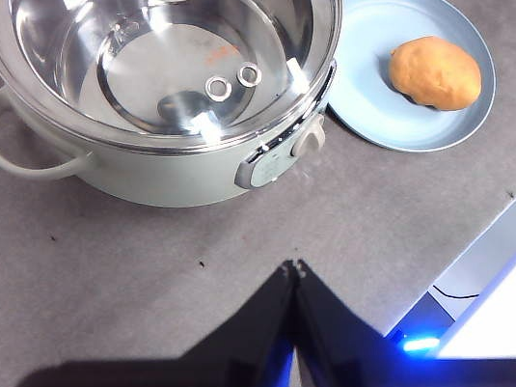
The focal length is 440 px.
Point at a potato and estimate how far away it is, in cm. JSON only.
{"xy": [431, 69], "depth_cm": 43.2}
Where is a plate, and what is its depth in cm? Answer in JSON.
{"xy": [386, 13], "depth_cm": 49.4}
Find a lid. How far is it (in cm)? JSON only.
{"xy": [124, 69], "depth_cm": 37.7}
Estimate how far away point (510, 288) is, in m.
0.42
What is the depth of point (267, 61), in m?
0.40
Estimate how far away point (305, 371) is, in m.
0.10
